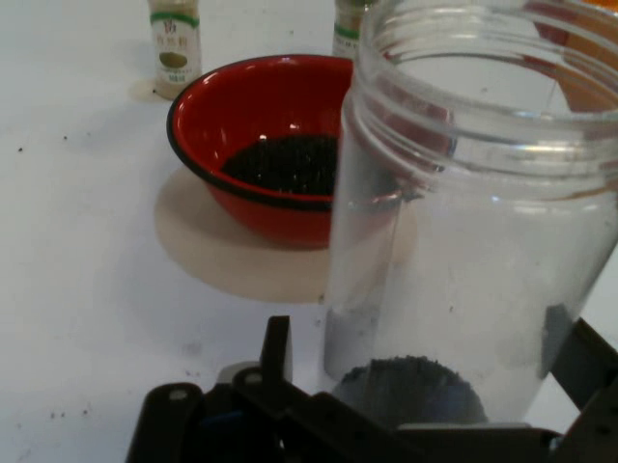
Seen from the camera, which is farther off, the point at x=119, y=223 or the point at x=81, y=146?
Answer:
The point at x=81, y=146.
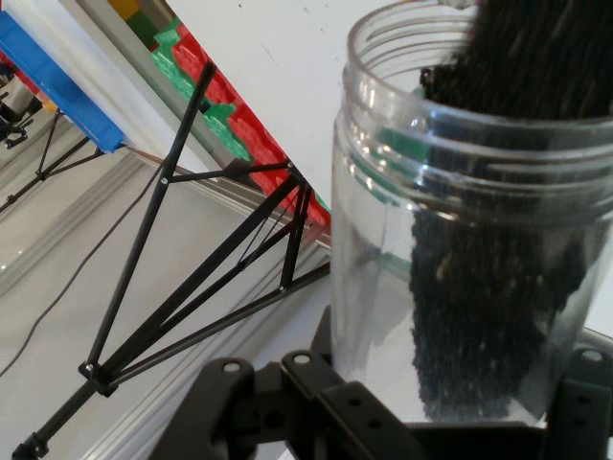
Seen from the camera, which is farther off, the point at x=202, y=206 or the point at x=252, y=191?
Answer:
The point at x=202, y=206.
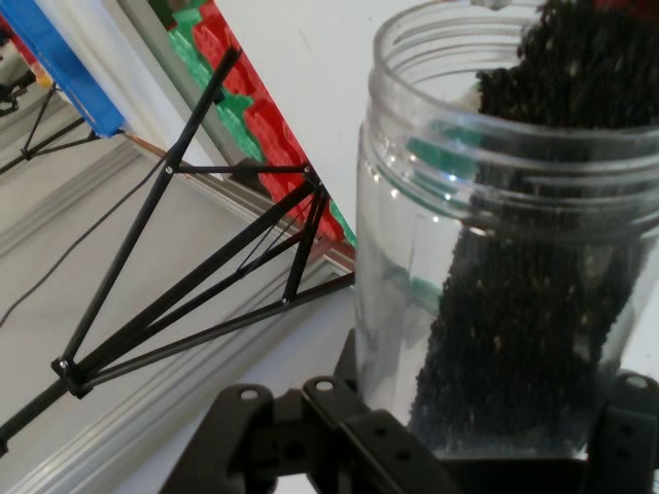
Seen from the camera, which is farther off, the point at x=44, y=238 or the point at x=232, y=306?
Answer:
The point at x=44, y=238.
